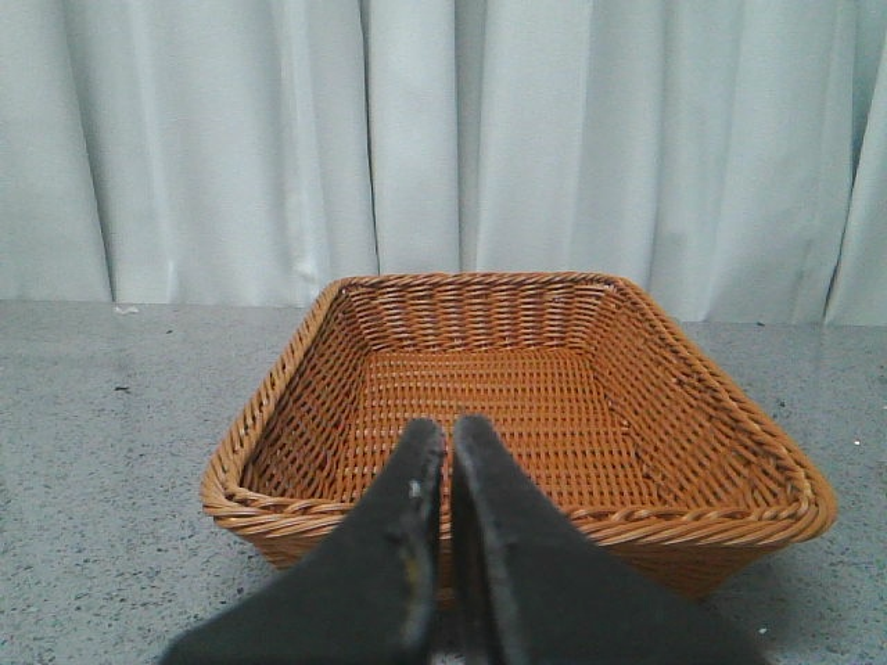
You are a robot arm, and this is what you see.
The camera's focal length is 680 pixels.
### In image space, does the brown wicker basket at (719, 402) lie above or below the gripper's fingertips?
In the picture, the brown wicker basket at (719, 402) is above the gripper's fingertips.

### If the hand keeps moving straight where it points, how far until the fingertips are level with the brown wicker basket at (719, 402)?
0.203 metres.

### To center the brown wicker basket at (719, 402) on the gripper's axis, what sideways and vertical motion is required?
The gripper should go 0.140 metres right and 0.093 metres down.

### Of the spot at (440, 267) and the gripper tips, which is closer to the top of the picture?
The spot at (440, 267) is closer to the top edge than the gripper tips.

